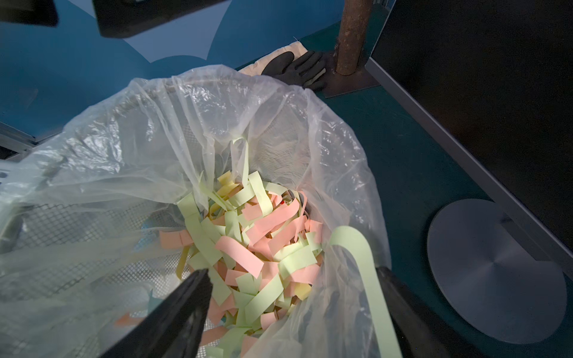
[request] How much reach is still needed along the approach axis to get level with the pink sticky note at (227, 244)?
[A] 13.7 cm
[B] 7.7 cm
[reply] [A] 13.7 cm
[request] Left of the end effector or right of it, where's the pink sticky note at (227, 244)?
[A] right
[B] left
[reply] [B] left
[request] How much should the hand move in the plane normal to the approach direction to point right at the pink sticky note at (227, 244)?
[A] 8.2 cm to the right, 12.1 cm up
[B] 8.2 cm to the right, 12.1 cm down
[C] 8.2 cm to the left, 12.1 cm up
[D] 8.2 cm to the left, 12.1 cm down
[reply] [D] 8.2 cm to the left, 12.1 cm down
